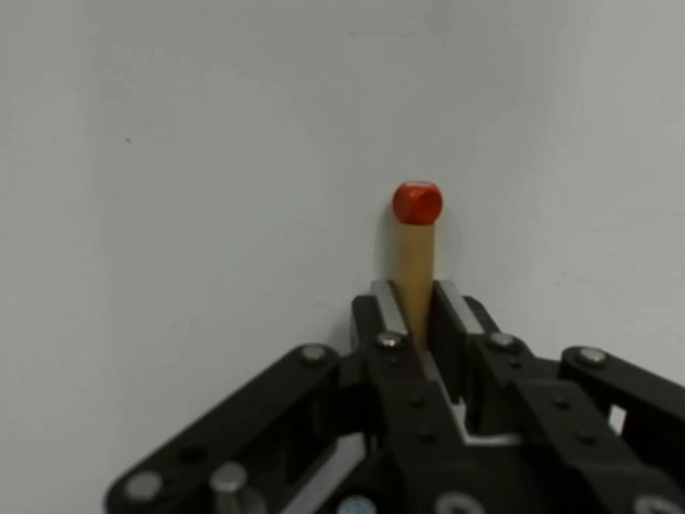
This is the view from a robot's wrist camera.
How far into the scene is point 546,394, counting from the camera?
A) 10.3 centimeters
B) 18.5 centimeters
A
how far away is point 63,435 from point 161,408
A) 4.2 centimeters
B) 6.7 centimeters
A
What's the distance to point 194,390 from the camera position?
A) 9.6 centimeters
B) 18.6 centimeters
B
From where this photo was taken, how far away is point 473,191?
A) 80.3 centimeters
B) 27.8 centimeters
C) 47.2 centimeters
D) 16.3 centimeters
D
Depth to point 113,284, please.
A) 25.3 centimeters
B) 17.7 centimeters
C) 8.7 centimeters
D) 12.4 centimeters
B
the depth at point 63,435?
A) 19.5 centimeters
B) 41.4 centimeters
C) 9.2 centimeters
D) 88.1 centimeters
A
